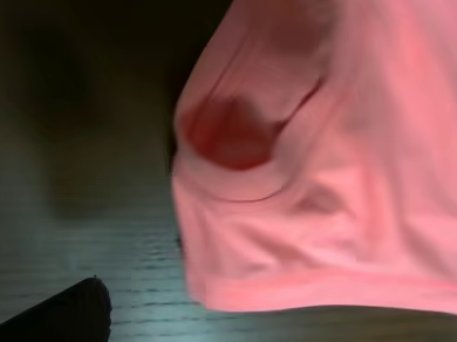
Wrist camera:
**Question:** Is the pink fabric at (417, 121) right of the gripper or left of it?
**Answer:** Right.

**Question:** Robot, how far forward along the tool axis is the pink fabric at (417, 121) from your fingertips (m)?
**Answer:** ~0.115 m.

